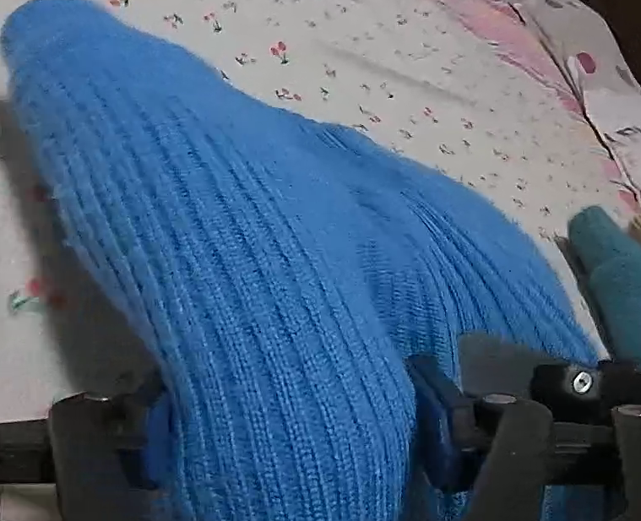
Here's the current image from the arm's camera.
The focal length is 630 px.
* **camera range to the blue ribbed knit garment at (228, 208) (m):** 0.145
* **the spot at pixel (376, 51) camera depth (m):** 0.482
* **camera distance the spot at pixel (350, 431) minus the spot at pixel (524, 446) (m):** 0.035
